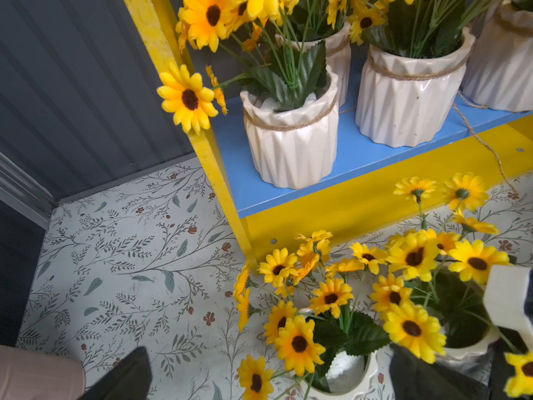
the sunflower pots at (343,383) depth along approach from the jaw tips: 7.3 centimetres.
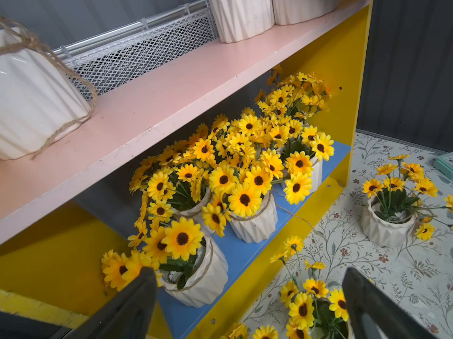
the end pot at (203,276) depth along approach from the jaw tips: 10.6 centimetres.
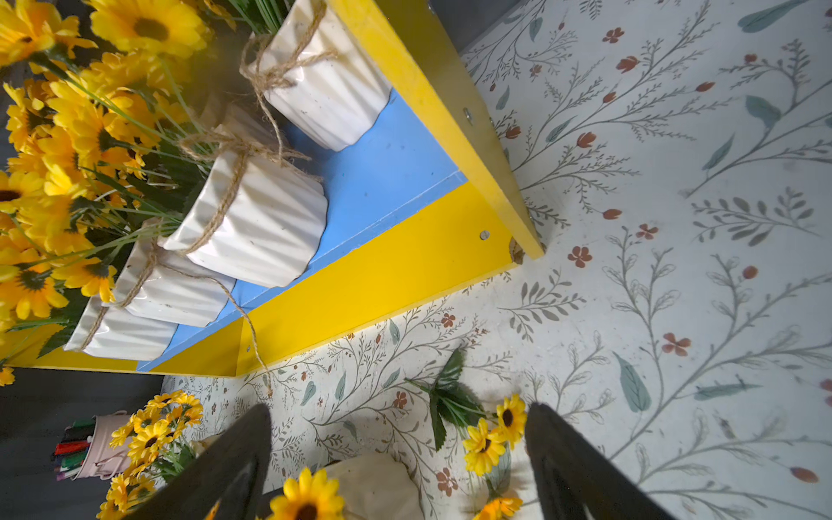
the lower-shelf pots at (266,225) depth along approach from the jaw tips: 11.3 centimetres.
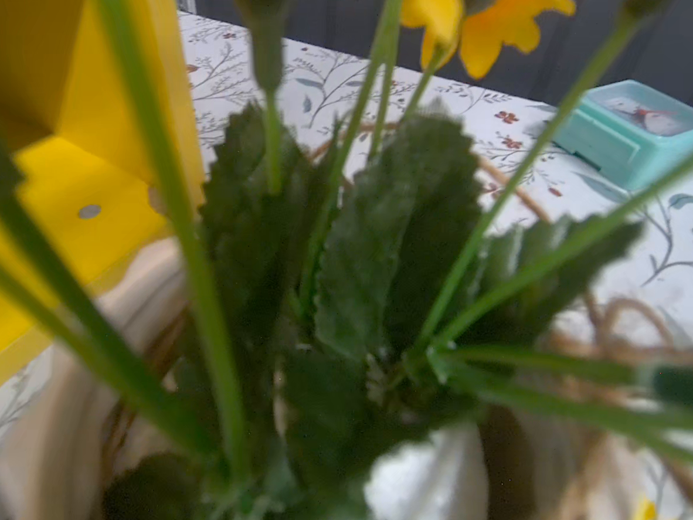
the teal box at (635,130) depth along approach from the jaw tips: 15.9 centimetres.
